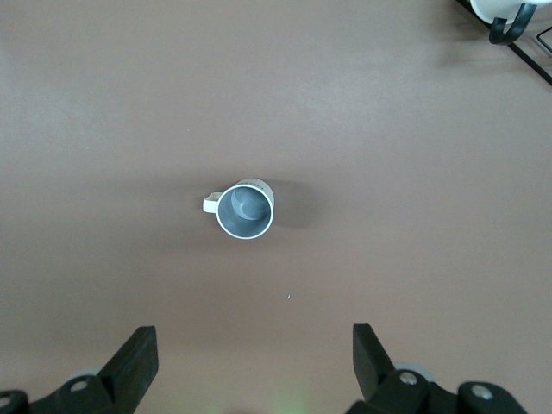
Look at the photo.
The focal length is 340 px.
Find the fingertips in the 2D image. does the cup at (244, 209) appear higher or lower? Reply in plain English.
The cup at (244, 209) is higher in the 2D image.
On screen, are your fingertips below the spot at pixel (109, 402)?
No.
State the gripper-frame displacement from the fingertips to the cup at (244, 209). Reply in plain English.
The gripper-frame move from the fingertips to the cup at (244, 209) is 1.7 inches left, 0.4 inches up and 16.2 inches forward.
